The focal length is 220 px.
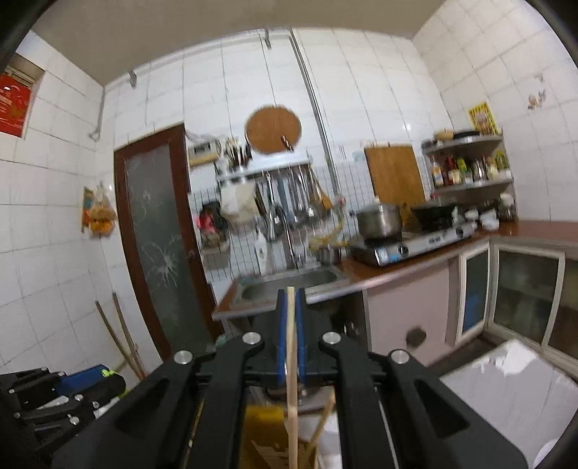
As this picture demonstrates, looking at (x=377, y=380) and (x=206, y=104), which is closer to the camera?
(x=377, y=380)

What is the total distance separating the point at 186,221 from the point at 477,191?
2.22m

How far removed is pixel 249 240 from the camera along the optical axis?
1375mm

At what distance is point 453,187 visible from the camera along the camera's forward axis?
1271 mm

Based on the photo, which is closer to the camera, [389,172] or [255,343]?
[255,343]

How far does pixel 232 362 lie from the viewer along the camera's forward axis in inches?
2.56

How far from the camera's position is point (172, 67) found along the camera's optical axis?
1.24 m

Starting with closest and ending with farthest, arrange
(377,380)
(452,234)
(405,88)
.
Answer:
(377,380)
(452,234)
(405,88)

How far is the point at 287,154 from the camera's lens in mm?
1340

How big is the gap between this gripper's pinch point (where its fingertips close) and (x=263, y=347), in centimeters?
5.3

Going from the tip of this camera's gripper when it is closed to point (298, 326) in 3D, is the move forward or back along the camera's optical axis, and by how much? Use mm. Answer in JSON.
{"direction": "back", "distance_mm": 40}

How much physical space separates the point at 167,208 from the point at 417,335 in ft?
5.63

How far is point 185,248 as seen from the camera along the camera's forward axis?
135.8cm

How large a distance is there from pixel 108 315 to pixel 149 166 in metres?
1.15

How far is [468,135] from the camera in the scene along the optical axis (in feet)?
3.59

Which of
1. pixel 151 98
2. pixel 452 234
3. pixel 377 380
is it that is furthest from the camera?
pixel 151 98

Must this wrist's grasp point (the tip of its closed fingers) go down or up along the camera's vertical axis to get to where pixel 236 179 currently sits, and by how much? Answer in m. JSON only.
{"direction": "up", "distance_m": 0.379}

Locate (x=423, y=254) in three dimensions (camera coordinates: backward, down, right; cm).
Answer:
(-95.6, 8.7, 66.1)

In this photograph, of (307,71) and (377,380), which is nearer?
(377,380)

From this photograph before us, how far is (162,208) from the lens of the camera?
133.8 cm

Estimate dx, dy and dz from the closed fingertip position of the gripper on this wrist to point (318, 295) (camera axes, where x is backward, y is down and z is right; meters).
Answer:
(-0.697, 0.188, 0.107)

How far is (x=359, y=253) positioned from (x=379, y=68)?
1612 mm

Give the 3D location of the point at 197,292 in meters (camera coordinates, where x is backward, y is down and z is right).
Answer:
(-1.381, 0.372, -0.626)

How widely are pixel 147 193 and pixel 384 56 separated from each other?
2300mm

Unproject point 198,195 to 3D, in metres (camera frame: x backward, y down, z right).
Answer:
(-1.334, -0.269, -0.590)

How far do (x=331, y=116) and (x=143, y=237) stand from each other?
157.5 cm

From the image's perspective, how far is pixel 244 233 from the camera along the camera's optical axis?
137.0 cm
